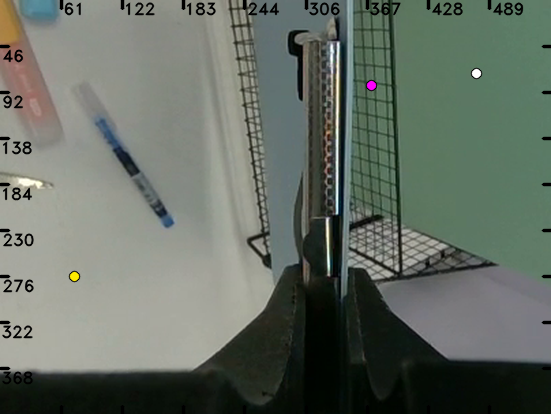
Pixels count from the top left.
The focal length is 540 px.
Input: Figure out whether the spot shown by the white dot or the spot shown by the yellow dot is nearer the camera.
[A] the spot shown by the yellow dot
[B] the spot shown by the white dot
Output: B
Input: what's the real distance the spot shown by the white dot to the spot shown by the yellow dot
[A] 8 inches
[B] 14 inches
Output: B
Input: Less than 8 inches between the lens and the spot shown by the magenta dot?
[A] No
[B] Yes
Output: A
